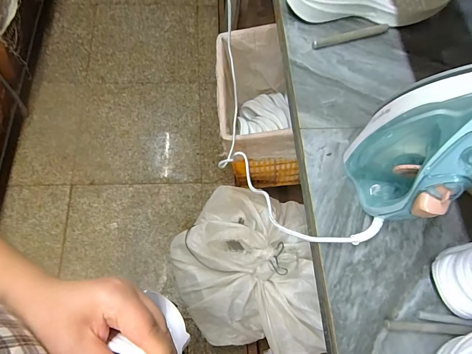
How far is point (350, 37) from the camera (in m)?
0.55
